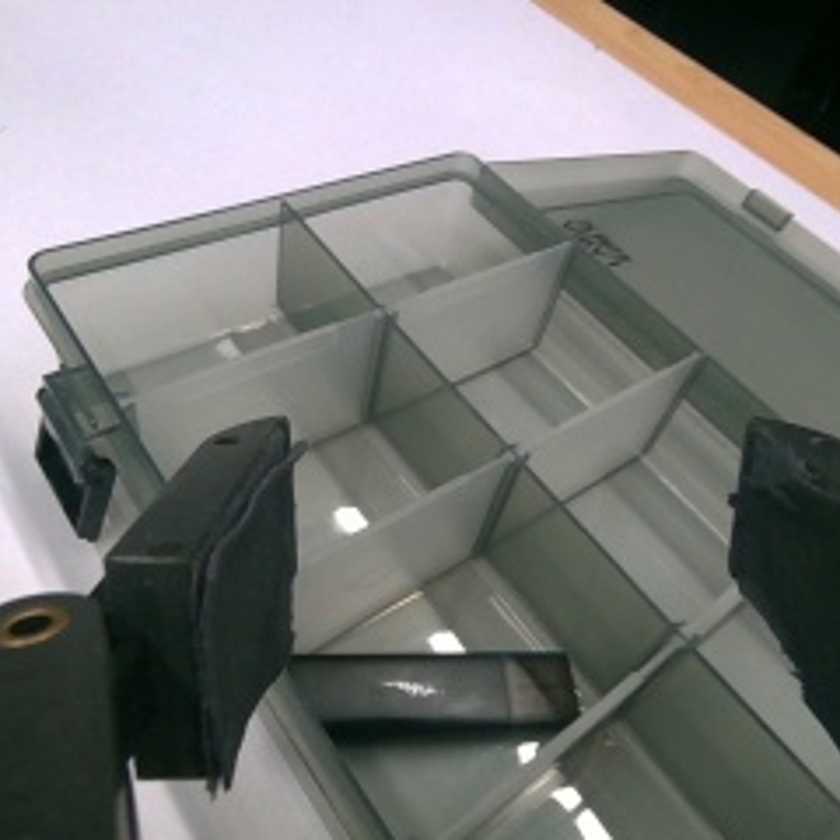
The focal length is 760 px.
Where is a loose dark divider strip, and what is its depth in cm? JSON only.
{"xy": [428, 687], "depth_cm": 15.7}
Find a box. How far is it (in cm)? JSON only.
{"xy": [411, 376], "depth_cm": 17.8}
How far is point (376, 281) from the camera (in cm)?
23.6
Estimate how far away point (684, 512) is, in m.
0.207
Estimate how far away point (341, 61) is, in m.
0.345
